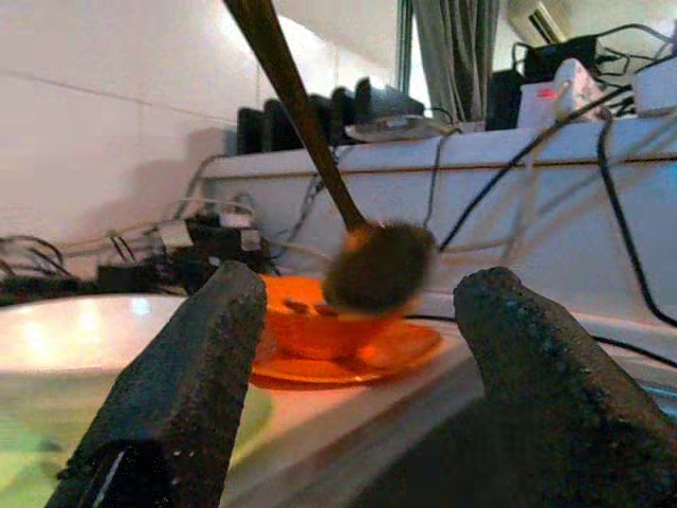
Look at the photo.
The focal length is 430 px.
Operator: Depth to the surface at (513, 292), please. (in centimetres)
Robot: around 8.6cm
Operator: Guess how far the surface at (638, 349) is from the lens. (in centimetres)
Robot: around 40.3cm
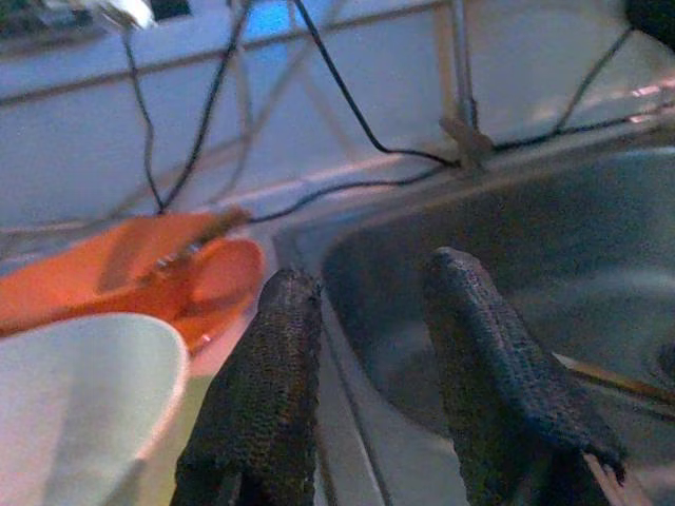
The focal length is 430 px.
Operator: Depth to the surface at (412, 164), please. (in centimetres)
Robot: around 56.1cm
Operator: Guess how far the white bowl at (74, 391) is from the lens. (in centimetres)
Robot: around 21.0cm
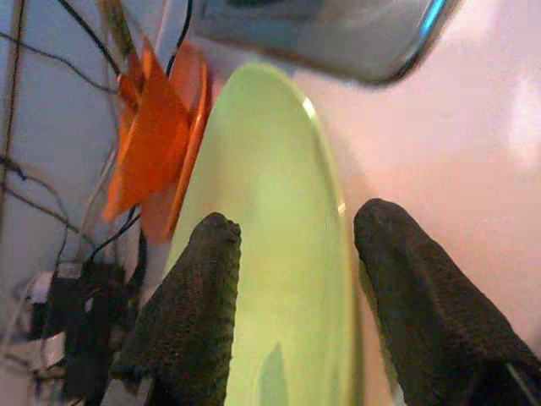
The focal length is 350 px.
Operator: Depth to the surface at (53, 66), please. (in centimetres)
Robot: around 45.7cm
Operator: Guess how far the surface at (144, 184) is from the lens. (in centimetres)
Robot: around 32.8cm
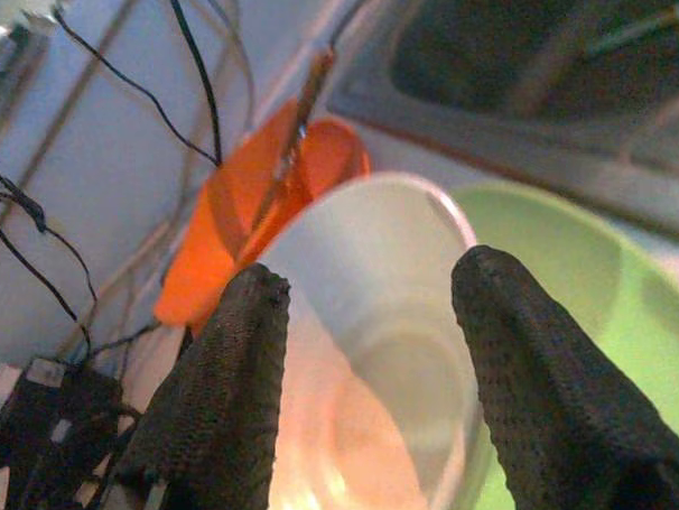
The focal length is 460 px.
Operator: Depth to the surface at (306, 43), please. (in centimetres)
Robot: around 51.1cm
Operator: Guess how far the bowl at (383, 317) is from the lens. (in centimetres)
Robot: around 20.4cm
